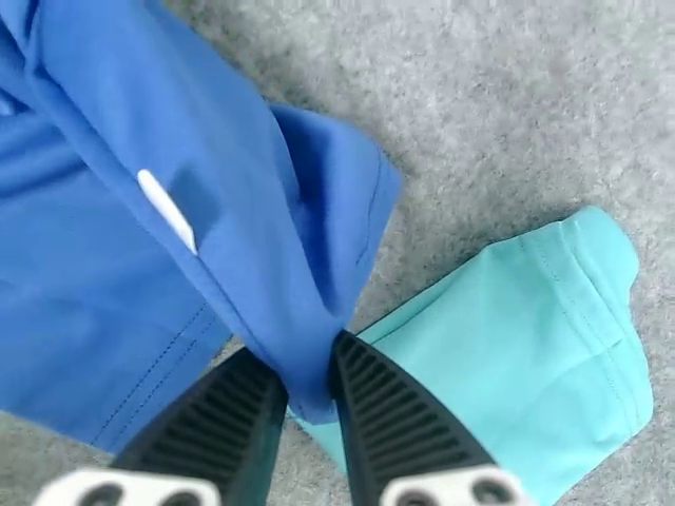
Prompt: What distance separates the point at 554,258 from the teal shirt seen at 526,326?
Response: 1.4 in

Prompt: Compare the depth of the teal shirt seen at 526,326 and the point at 26,312. Which is farther?
Response: the teal shirt seen at 526,326

Prompt: I'm trying to tell which is farther from the camera, the point at 446,319 or the point at 158,96.
Response: the point at 446,319

Prompt: Range to the point at 312,456?
Response: 9.5 in

Prompt: The point at 158,96 and the point at 251,24: distance?
Response: 3.6 in

Prompt: Quick one: depth of the point at 554,258?
Response: 8.6 in

Prompt: Depth-wise, how much farther is the point at 537,88 than the point at 251,24?
Response: 1.5 in

